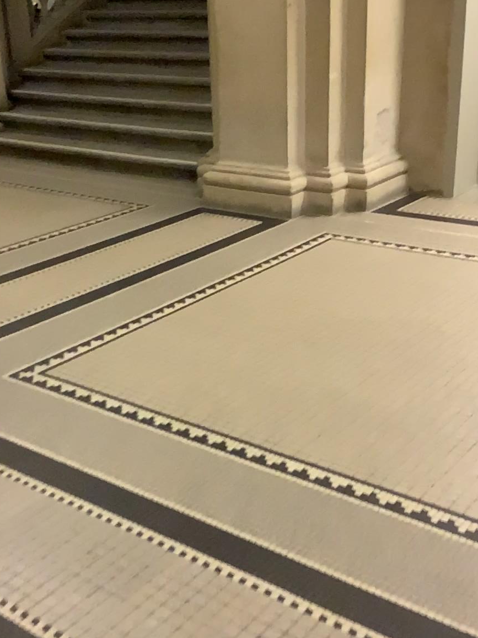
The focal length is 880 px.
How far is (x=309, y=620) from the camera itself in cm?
211

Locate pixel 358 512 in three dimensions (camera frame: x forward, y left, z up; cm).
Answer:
(253, -34, -56)

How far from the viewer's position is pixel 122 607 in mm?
2167

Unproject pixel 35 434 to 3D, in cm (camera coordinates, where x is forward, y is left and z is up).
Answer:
(302, 70, -40)

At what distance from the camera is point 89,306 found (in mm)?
4207

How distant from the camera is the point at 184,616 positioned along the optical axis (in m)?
2.14

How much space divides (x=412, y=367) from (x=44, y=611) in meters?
1.80

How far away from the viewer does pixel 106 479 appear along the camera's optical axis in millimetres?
2739

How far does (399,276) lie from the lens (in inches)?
177

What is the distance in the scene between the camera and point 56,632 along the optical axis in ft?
6.84

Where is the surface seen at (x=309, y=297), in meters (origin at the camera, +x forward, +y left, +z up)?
(4.21, -0.33, 0.10)

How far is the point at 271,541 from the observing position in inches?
94.9

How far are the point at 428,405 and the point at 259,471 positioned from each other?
2.43 feet

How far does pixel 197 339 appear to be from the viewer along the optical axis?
376 cm
